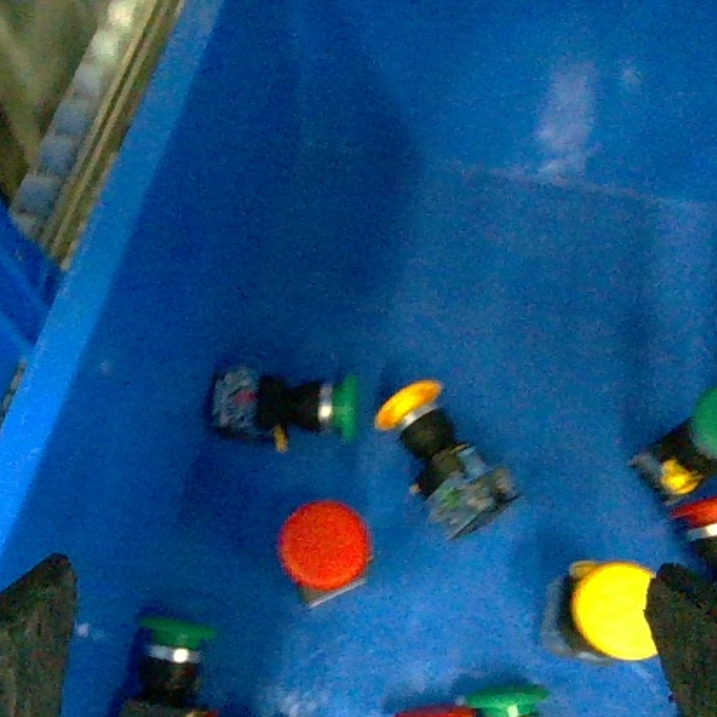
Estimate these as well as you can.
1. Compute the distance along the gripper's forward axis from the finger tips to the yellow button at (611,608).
Around 132 millimetres.
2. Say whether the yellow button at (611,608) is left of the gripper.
No.
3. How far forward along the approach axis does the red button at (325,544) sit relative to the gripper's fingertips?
Around 152 millimetres.
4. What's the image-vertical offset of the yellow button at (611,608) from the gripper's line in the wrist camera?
Down 138 millimetres.
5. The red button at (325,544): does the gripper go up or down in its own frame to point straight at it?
Down.
